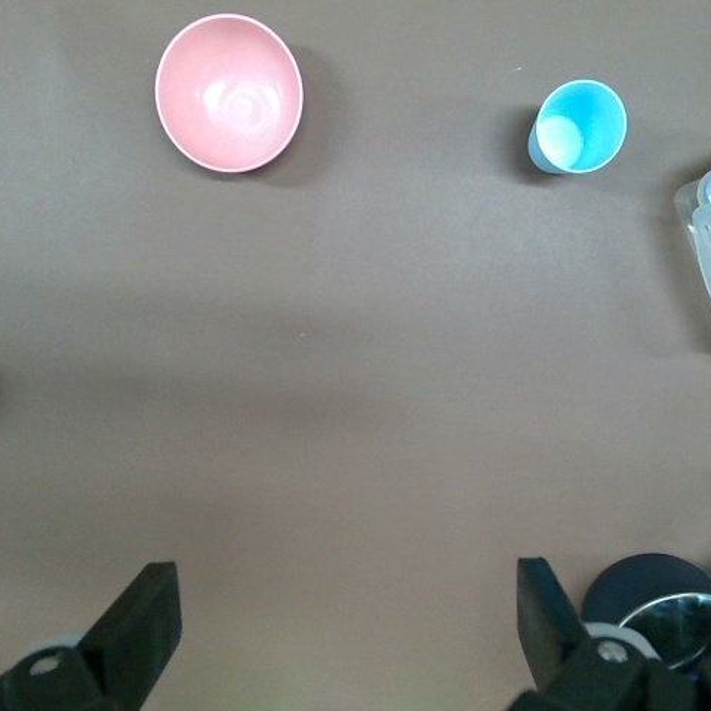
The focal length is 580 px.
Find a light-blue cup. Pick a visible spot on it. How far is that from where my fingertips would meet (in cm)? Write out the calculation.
Where the fingertips would meet: at (350, 566), depth ~ 16.4 cm
Light-blue cup: at (581, 125), depth ~ 54.7 cm
Forward = object depth - fingertip depth = 54.7 - 16.4 = 38.3 cm
Right of the fingertips ~ 19.6 cm
Down from the fingertips ~ -28.3 cm
Straight-line distance = sqrt(forward**2 + right**2 + down**2) = sqrt(38.3**2 + 19.6**2 + (-28.3)**2) = 51.5 cm
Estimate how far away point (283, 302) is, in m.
0.597
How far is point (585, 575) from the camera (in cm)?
64.9
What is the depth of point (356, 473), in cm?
63.1
